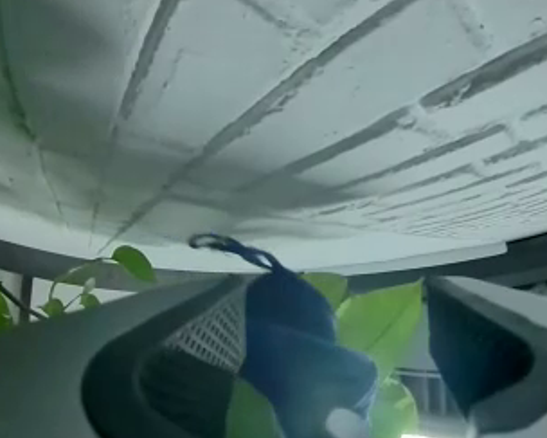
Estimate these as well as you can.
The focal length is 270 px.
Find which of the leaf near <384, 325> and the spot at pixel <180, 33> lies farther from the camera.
the leaf near <384, 325>

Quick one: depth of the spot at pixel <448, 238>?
31.6in

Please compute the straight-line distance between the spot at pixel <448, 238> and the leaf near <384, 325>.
23.3in

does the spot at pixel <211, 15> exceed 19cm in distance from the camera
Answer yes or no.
no

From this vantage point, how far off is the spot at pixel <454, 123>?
5.7in

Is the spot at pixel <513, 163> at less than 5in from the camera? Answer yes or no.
no

